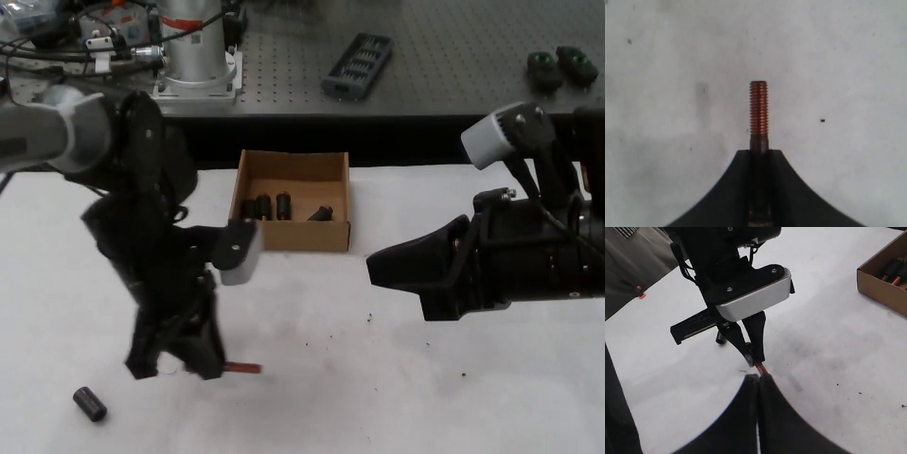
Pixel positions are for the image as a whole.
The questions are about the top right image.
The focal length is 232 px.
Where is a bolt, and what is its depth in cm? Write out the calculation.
Position in the image: (759, 105)
Opposite edges: (759, 81), (759, 152)
Span in pixels = 152 - 81 = 71 px
Real span: about 3.4 cm
Distance from the camera = focal length * real span / span in pixels = 232 * 3.4 / 71 = 11.1 cm
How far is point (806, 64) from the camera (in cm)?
19.7
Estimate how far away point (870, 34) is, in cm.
21.1
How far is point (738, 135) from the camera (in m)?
0.182
